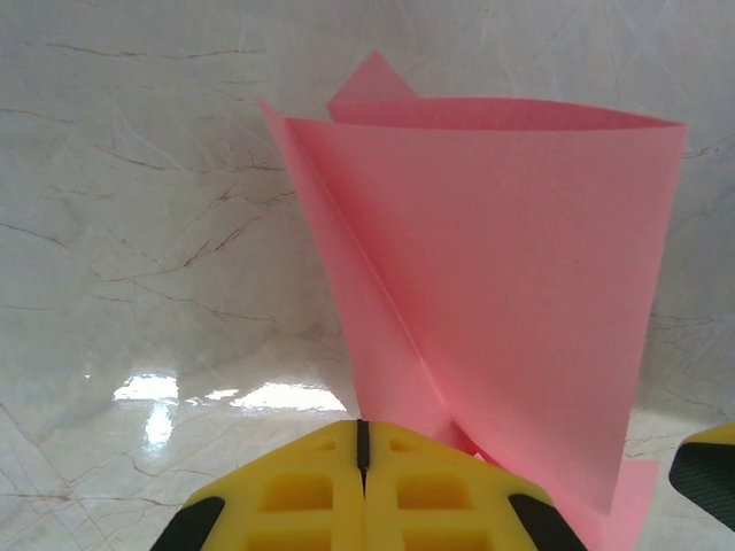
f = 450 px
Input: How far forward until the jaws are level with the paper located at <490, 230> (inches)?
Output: 1.8
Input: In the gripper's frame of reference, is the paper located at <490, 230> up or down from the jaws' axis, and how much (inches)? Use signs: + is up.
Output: 1.2
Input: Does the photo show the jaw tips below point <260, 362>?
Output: yes
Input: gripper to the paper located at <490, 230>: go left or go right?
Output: right
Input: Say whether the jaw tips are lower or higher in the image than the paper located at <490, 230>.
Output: lower
